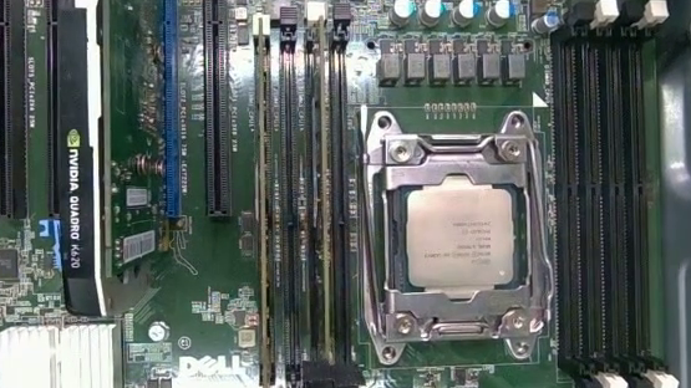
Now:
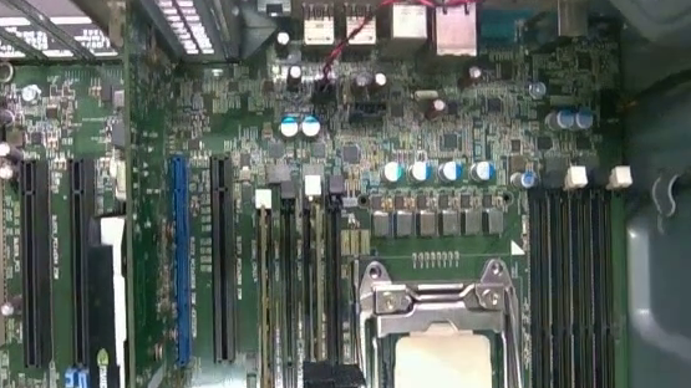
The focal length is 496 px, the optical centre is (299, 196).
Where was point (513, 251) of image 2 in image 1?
[535, 104]
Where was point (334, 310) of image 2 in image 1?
[339, 163]
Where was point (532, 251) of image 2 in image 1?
[556, 102]
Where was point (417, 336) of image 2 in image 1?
[431, 189]
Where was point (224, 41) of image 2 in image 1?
out of view
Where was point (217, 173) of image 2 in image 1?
[210, 4]
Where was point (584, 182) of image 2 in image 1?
[616, 14]
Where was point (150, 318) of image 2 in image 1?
[131, 117]
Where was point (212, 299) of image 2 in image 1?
[204, 149]
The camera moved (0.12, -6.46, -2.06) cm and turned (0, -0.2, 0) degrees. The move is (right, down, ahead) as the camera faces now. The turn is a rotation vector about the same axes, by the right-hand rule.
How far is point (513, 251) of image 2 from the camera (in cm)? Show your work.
Match in image 1: (535, 104)
Lens distortion: small
Without the rotation = (535, 104) rotated by (0, 0.2, 0) degrees = (537, 104)
Shift in y = 104 − 251 = -147 px
Pixels from centre = 104 − 196 = -92 px
Depth = (focal length × move down − pixels from centre × move ahead) / shift = (496 × (-6.46) − (-92) × (-2.06)) / (-147) = (-3204.16 − 189.52) / (-147) = -3393.68 / (-147) = 23.1 cm
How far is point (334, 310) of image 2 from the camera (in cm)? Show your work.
Match in image 1: (339, 163)
Lens distortion: small
Without the rotation = (339, 163) rotated by (0, 0.2, 0) degrees = (341, 163)
Shift in y = 163 − 310 = -147 px
Pixels from centre = 163 − 196 = -33 px
Depth = (focal length × move down − pixels from centre × move ahead) / shift = (496 × (-6.46) − (-33) × (-2.06)) / (-147) = (-3204.16 − 67.98) / (-147) = -3272.14 / (-147) = 22.3 cm
